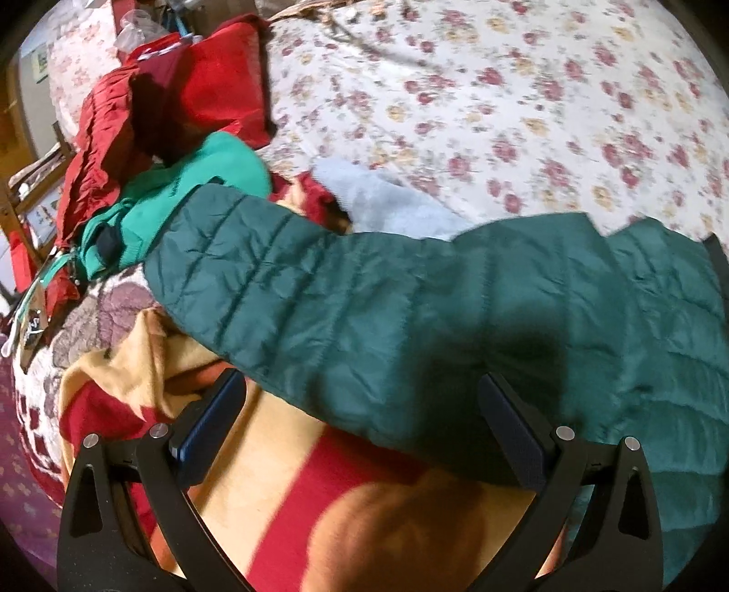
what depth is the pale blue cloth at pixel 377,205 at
25.3 centimeters.
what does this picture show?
it shows a robot gripper's view of a dark green quilted jacket lying among colourful cloths and floral fabric.
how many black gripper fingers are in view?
there are two black gripper fingers.
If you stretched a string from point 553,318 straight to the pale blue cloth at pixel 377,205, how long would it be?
18.5 centimeters.
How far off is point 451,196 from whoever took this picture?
28.3 centimeters.
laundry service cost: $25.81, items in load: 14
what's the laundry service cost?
it's $25.81.
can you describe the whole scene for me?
a dark green quilted jacket is spread out with one sleeve stretching to the left, lying over a yellow, orange and red cloth. behind it there's white fabric with a pink and yellow floral print, plus a pale blue cloth and some bright red and green fabric piled up on the left. two black gripper fingers reach in from the bottom.
